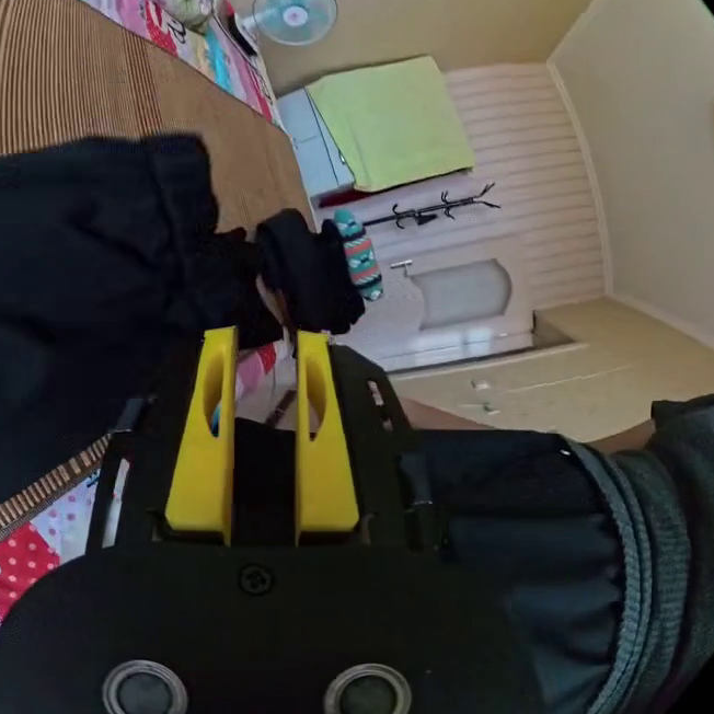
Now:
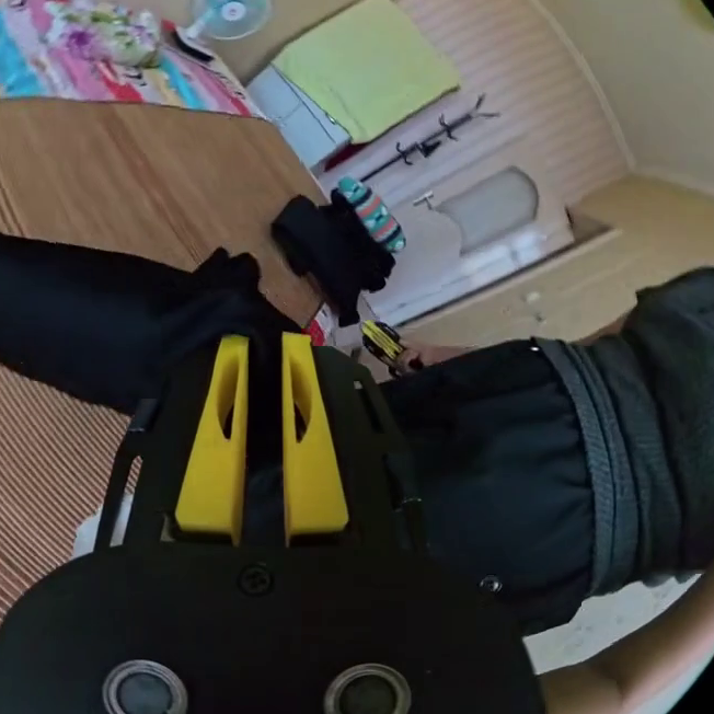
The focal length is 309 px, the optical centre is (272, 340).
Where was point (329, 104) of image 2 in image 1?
[345, 144]
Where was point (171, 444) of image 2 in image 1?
on the gripper
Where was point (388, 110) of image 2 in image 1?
[398, 170]
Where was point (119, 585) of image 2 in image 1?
on the gripper
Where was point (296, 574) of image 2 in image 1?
on the gripper
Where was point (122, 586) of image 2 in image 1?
on the gripper
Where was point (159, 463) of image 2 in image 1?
on the gripper
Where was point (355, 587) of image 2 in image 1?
on the gripper
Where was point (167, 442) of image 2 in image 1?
on the gripper
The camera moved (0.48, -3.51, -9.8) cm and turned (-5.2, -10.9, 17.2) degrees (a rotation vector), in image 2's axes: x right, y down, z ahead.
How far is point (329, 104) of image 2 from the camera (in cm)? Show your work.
Same point in image 1: (345, 144)
Lens distortion: too large to triangulate
Depth ≈ 181.8 cm
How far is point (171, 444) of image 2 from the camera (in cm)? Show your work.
Same point in image 1: it moves with the camera, so can't triangulate
Depth ≈ 7.7 cm
